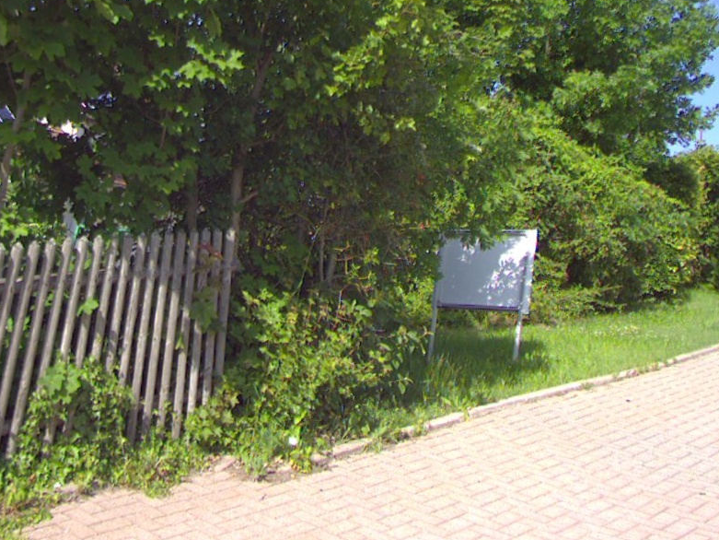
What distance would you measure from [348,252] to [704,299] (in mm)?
12797

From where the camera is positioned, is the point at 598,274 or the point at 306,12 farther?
the point at 598,274

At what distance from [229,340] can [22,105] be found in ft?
6.48

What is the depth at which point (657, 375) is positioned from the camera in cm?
904

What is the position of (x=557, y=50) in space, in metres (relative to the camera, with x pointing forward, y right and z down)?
(16.02, 3.20, -3.53)

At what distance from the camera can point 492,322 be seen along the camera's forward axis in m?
12.6

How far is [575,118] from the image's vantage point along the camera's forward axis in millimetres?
15541

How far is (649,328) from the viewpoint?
1239cm

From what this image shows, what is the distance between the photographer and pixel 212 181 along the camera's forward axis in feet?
19.5

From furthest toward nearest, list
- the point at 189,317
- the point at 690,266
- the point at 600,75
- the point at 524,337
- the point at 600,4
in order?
1. the point at 690,266
2. the point at 600,4
3. the point at 600,75
4. the point at 524,337
5. the point at 189,317

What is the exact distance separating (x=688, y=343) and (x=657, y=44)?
17.6ft

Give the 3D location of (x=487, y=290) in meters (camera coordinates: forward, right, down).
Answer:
(9.44, 1.20, 0.18)

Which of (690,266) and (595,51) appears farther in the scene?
(690,266)

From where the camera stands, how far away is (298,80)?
4.92m

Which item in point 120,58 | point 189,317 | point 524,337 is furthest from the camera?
point 524,337

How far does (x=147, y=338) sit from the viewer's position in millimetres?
4888

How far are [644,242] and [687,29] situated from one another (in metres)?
2.97

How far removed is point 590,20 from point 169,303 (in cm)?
1240

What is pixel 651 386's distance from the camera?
28.2 feet

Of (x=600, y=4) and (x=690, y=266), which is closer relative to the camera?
(x=600, y=4)

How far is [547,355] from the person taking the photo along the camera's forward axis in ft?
30.0

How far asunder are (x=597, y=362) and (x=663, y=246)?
6.28 m

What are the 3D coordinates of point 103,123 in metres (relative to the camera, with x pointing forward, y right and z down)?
(5.56, -1.61, -0.89)
